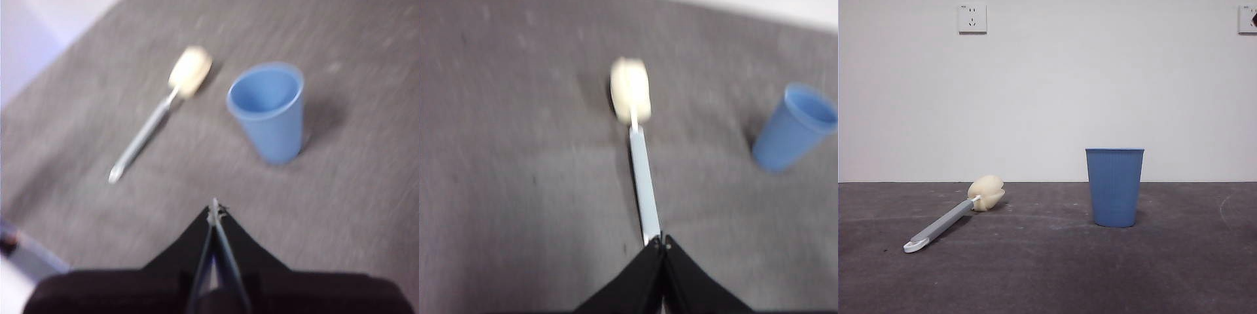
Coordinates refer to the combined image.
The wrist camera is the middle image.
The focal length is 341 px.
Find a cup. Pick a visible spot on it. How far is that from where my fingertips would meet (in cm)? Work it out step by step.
Where the fingertips would meet: at (662, 246), depth: about 13.3 cm
Cup: at (793, 128), depth: about 44.4 cm
Ahead = object depth - fingertip depth = 44.4 - 13.3 = 31.1 cm
Right of the fingertips: about 17.0 cm
Down from the fingertips: about -9.0 cm
Total distance = sqrt(ahead^2 + right^2 + down^2) = sqrt(31.1^2 + 17.0^2 + (-9.0)^2) = 36.6 cm
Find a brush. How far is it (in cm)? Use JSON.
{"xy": [642, 178], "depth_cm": 39.5}
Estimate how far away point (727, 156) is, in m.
0.493
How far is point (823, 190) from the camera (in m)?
0.517
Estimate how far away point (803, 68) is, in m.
0.760
